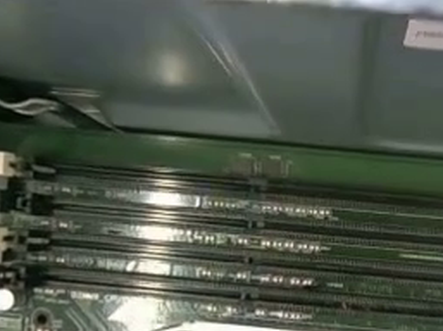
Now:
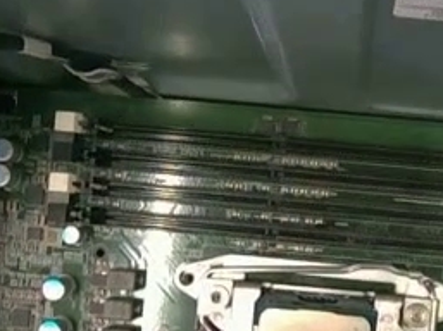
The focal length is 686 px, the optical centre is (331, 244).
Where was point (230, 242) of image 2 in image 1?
[199, 307]
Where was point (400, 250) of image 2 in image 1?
[407, 318]
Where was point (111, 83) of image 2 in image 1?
[52, 114]
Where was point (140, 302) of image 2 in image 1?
out of view
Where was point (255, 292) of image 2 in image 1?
out of view
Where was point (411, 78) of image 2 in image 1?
[422, 116]
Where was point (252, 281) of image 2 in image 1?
out of view
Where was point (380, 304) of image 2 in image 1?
out of view
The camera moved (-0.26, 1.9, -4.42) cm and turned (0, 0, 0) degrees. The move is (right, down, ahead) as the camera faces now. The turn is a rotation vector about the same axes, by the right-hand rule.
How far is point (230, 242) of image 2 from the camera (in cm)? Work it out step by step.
Match in image 1: (199, 307)
Lens distortion: small
With the camera's turn undone = (199, 307) rotated by (0, 0, 0) degrees = (199, 307)
Disparity in y = 307 − 242 = 65 px
Pixels from centre = 307 − 244 = 63 px
Depth = (focal length × move down − pixels from centre × move ahead) ÷ disparity = (686 × 1.9 − 63 × (-4.42)) ÷ 65 = (1303.4 − (-278.46)) ÷ 65 = 1581.86 ÷ 65 = 24.3 cm
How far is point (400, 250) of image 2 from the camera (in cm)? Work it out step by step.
Match in image 1: (407, 318)
Lens distortion: small
With the camera's turn undone = (407, 318) rotated by (0, 0, 0) degrees = (407, 318)
Disparity in y = 318 − 250 = 68 px
Pixels from centre = 318 − 244 = 74 px
Depth = (focal length × move down − pixels from centre × move ahead) ÷ disparity = (686 × 1.9 − 74 × (-4.42)) ÷ 68 = (1303.4 − (-327.08)) ÷ 68 = 1630.48 ÷ 68 = 24.0 cm
